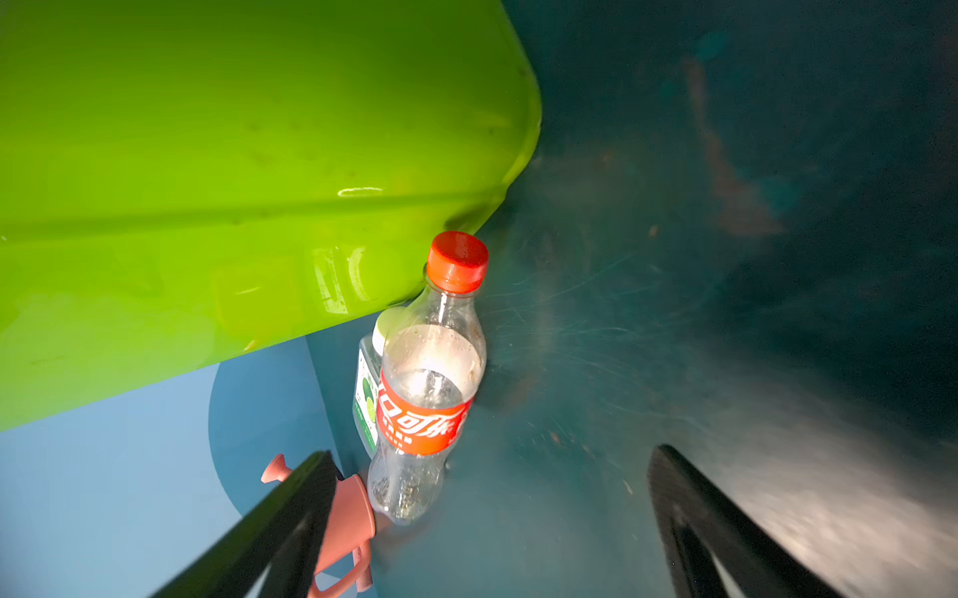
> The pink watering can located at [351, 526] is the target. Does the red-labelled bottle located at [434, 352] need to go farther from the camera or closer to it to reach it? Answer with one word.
Farther
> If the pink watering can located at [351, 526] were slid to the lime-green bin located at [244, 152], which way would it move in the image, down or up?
Up
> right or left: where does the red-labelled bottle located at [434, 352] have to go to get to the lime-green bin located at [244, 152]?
Left
